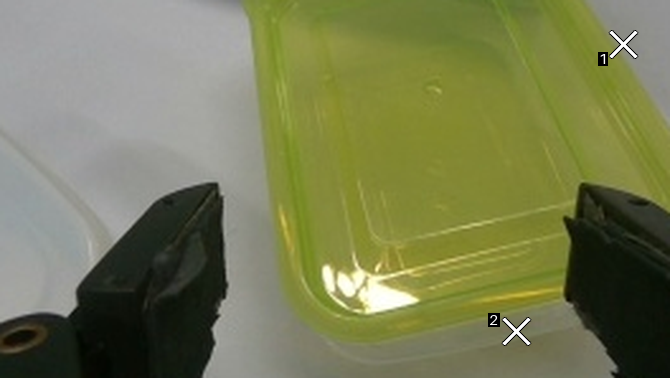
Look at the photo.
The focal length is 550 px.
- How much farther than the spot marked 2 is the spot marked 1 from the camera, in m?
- 0.058 metres.
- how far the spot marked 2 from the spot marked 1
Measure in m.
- 0.139 metres.
